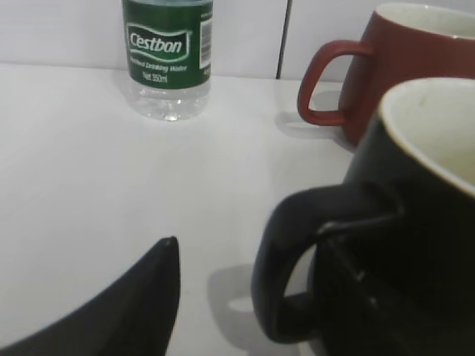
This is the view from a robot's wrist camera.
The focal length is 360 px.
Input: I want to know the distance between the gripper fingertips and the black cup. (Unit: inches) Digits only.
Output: 1.9
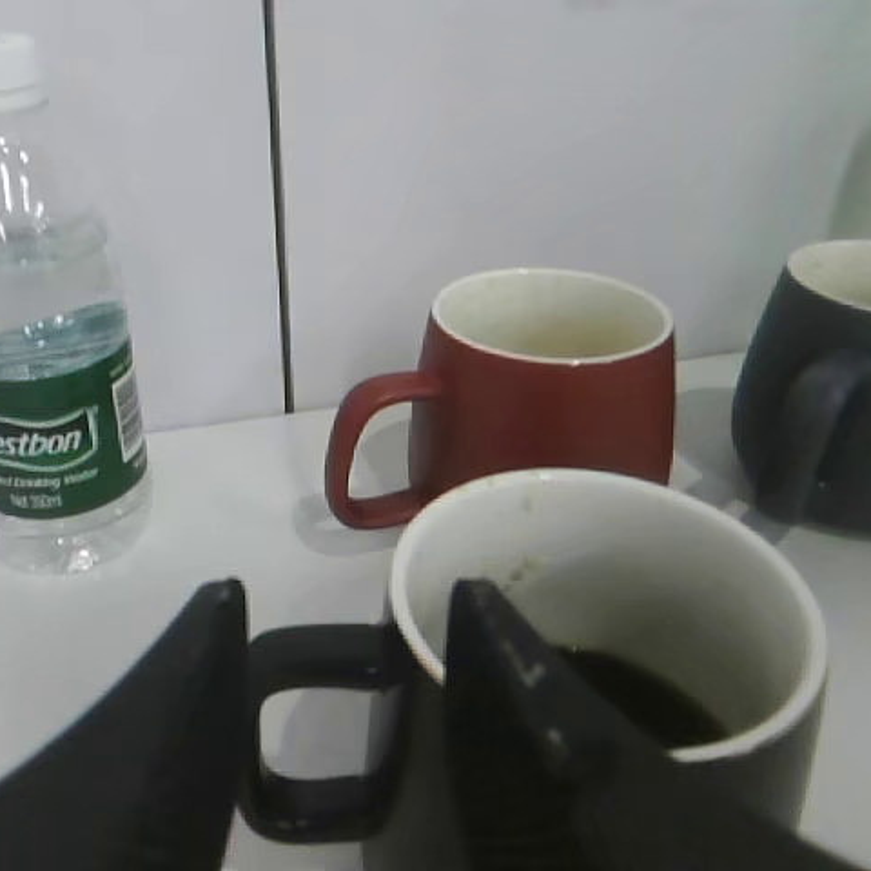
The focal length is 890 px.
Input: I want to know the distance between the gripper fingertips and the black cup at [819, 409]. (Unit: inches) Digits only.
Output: 8.8
